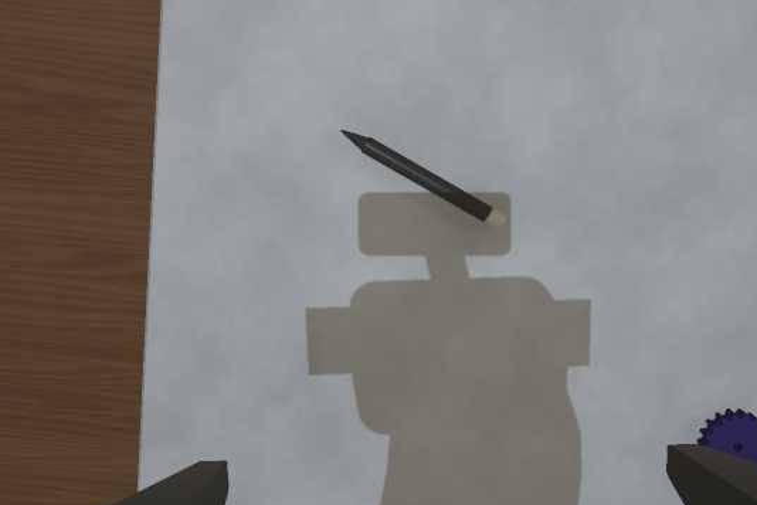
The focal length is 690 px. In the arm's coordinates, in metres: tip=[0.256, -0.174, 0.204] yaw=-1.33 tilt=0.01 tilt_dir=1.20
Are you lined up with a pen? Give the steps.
Pen: pixel (428, 180)
Where the gripper would land: (396, 208)
Offset right in the image ≈ 0.019 m
Offset up in the image ≈ 0.017 m
Image right, in the arm's axes = (cos(yaw), sin(yaw)) = (cos(-1.33), sin(-1.33)) = (0.238, -0.971)
Image up, in the arm's axes = (-sin(yaw), cos(yaw)) = (0.971, 0.238)
Move = offset right · image right + offset up · image up = 0.019 · (0.238, -0.971) + 0.017 · (0.971, 0.238) = (0.021, -0.014) m
Target = tip + move = (0.256, -0.174) + (0.021, -0.014) = (0.277, -0.188) m
Distance to move = √(0.021² + (-0.014)²) = 0.025 m
Lined up (within 0.02 m)? 0.025 ≥ 0.02, so no
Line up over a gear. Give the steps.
Gear: pixel (737, 436)
Where the gripper would land: (396, 208)
Offset right in the image ≈ 0.204 m
Offset up in the image ≈ -0.146 m
Image right, in the arm's axes = (cos(yaw), sin(yaw)) = (cos(-1.33), sin(-1.33)) = (0.238, -0.971)
Image up, in the arm's axes = (-sin(yaw), cos(yaw)) = (0.971, 0.238)
Move = offset right · image right + offset up · image up = 0.204 · (0.238, -0.971) + (-0.146) · (0.971, 0.238) = (-0.093, -0.233) m
Target = tip + move = (0.256, -0.174) + (-0.093, -0.233) = (0.163, -0.407) m
Distance to move = √((-0.093)² + (-0.233)²) = 0.251 m
Lined up before the move (within 0.02 m)? 0.251 ≥ 0.02, so no
